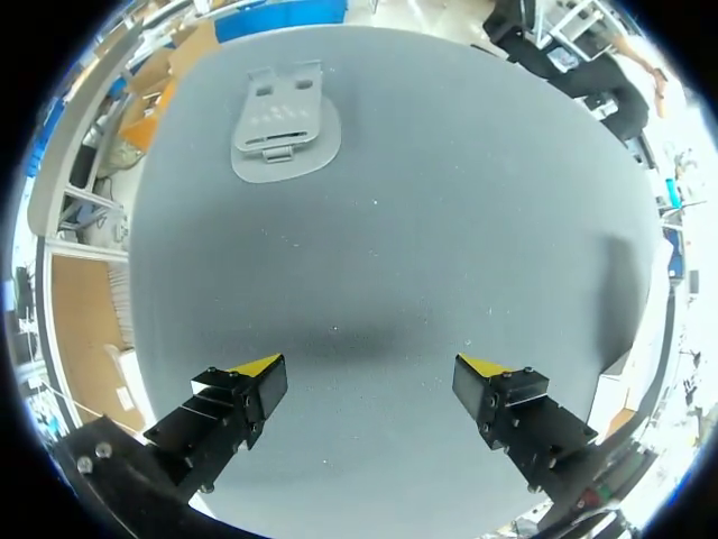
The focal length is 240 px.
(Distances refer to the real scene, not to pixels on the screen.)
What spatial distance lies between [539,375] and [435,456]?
144 millimetres

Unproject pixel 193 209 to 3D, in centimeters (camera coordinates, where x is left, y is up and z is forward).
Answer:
(13.3, 5.2, 13.7)

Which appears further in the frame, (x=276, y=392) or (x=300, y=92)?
(x=300, y=92)

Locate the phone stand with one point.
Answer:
(287, 125)

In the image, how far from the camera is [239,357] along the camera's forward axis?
0.139m

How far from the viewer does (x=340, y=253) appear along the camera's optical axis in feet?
0.493

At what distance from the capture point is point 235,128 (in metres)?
0.142

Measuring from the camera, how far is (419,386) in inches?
6.05

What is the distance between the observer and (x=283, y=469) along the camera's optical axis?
13.7cm

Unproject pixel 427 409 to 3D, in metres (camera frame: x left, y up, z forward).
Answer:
(-0.043, -0.098, 0.154)

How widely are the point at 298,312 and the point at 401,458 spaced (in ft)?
0.469

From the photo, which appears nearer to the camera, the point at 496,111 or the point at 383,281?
the point at 383,281

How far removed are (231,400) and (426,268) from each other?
136 mm

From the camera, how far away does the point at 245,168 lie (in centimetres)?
14.3

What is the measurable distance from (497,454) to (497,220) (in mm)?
224

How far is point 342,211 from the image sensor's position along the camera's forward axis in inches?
5.97

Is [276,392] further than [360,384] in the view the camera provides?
No

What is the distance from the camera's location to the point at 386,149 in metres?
0.157
